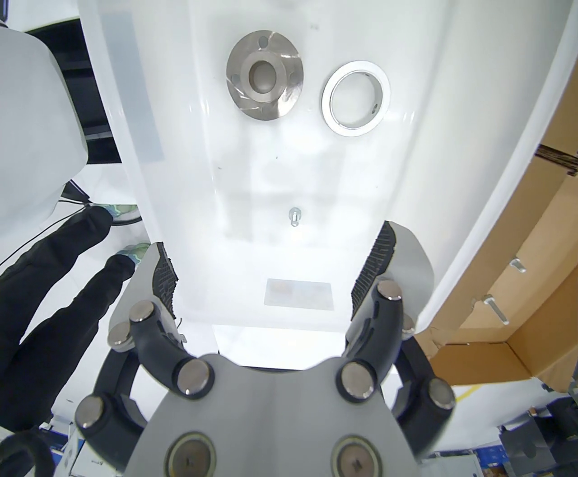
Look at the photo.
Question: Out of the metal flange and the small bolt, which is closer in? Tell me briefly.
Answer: Looks like the metal flange.

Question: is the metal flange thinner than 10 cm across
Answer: Yes.

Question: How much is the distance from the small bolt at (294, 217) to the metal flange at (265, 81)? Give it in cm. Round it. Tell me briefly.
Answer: My estimate is 12 cm.

